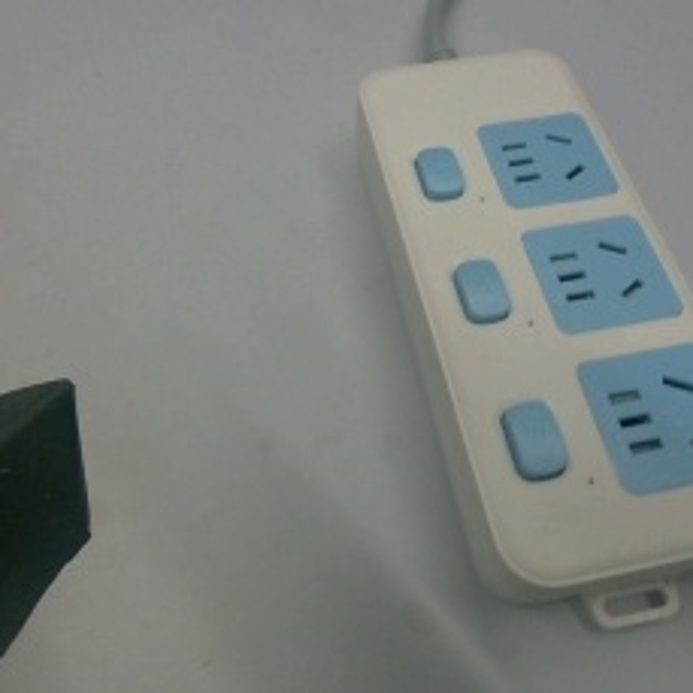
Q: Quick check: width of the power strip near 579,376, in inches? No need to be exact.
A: 3 in, roughly.
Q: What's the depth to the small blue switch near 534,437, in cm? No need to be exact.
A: 15 cm, roughly.
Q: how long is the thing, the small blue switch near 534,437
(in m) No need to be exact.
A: I'd guess 0.02 m.
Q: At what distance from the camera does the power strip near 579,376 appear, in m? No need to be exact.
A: Around 0.16 m.
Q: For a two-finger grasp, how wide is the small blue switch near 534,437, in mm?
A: Probably around 12 mm.
